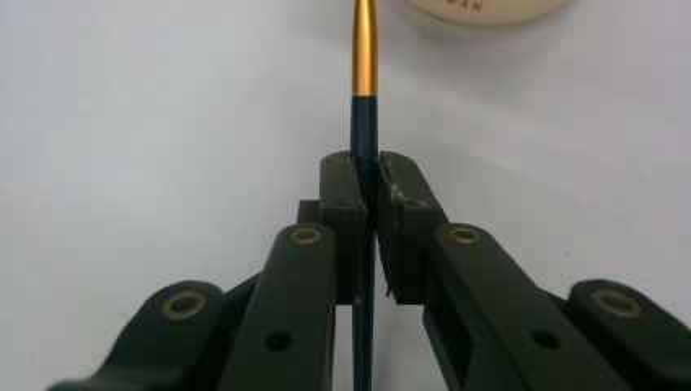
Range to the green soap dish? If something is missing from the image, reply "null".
null

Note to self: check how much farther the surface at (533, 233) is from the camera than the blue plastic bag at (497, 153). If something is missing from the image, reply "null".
null

